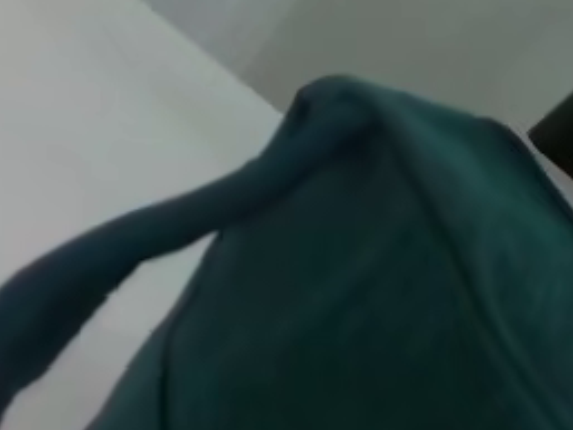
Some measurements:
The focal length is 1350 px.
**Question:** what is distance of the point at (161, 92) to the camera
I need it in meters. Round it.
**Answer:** 0.67

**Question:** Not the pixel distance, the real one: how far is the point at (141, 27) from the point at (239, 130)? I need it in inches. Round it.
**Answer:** 3

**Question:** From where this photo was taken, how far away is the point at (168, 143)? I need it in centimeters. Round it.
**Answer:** 64

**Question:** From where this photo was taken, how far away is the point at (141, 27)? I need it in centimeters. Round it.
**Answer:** 71

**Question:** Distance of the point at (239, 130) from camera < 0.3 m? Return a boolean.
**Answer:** false

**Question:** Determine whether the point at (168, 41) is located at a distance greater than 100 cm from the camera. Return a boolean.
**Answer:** false

